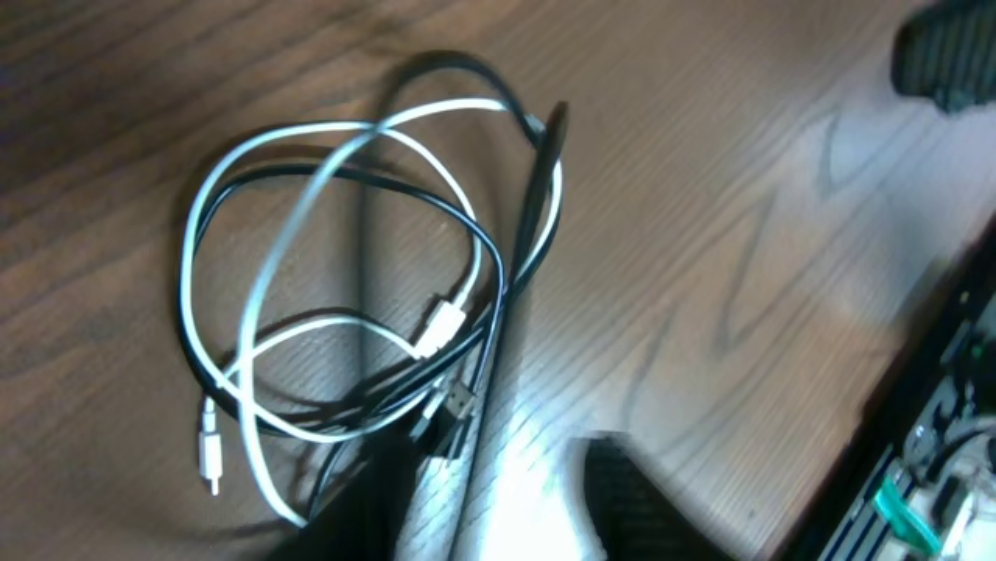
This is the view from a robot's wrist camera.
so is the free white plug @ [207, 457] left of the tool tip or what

Yes

